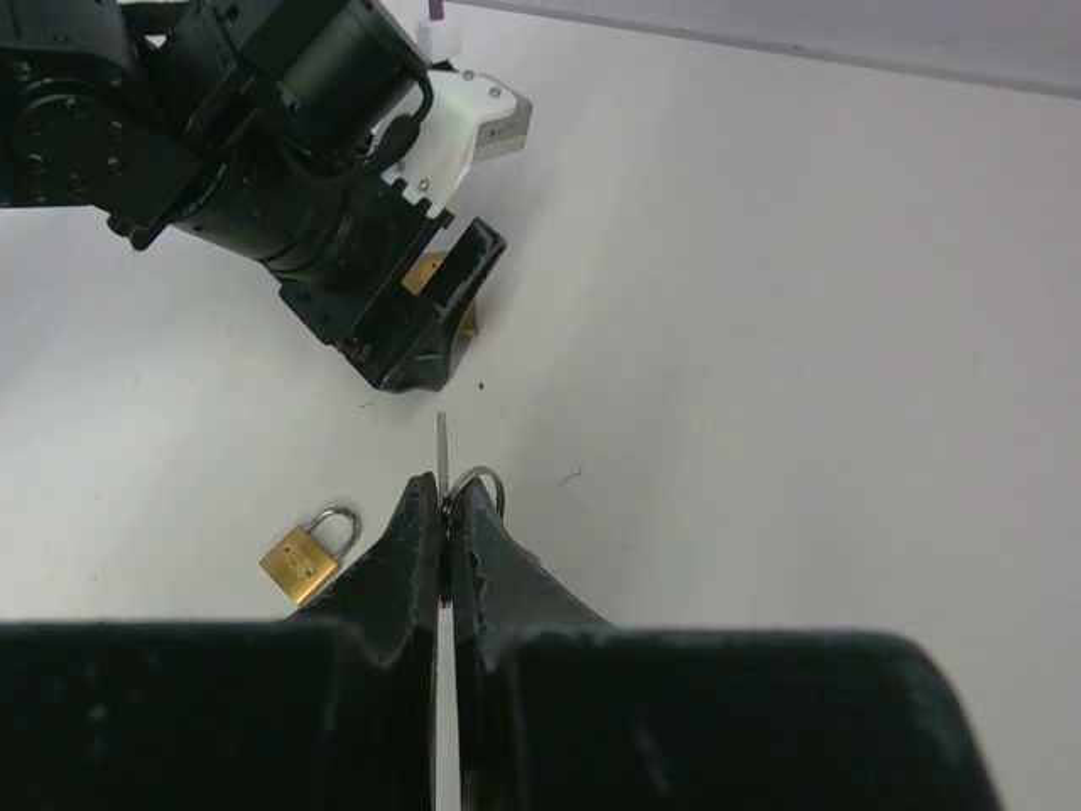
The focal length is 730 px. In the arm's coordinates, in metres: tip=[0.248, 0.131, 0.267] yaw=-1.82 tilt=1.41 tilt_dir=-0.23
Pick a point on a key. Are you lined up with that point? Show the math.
Key: at (443, 445)
Spot straight below the gripper: (524, 690)
Offset right in the picture: about -0.040 m
Offset up in the picture: about 0.137 m
Picture right, in the arm's axes = (cos(yaw), sin(yaw)) = (cos(-1.82), sin(-1.82)) = (-0.247, -0.969)
Picture up, in the arm's axes = (-sin(yaw), cos(yaw)) = (0.969, -0.247)
Move = offset right * picture right + offset up * picture up = -0.040 * (-0.247, -0.969) + 0.137 * (0.969, -0.247) = (0.143, 0.005) m
Goal = tip + move = (0.248, 0.131) + (0.143, 0.005) = (0.391, 0.136) m
Distance to move = sqrt(0.143^2 + 0.005^2) = 0.143 m
Lined up (within 0.02 m)? 0.143 >= 0.02, so no
